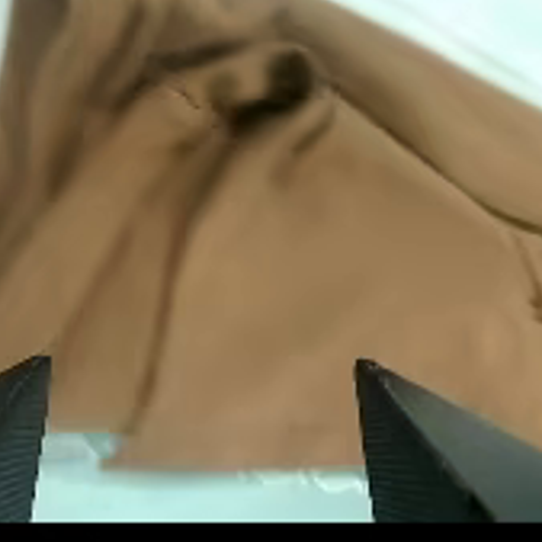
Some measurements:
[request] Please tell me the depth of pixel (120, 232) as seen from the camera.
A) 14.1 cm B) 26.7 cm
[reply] B
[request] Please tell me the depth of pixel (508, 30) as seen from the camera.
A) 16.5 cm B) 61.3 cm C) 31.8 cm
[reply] C
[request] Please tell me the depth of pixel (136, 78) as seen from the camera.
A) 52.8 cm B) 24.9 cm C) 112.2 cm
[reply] B
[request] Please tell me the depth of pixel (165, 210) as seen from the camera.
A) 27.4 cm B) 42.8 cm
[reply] A
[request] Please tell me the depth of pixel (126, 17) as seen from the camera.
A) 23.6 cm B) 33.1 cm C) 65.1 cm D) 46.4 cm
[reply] A
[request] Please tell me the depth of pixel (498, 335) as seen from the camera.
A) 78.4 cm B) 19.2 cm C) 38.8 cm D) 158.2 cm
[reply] C
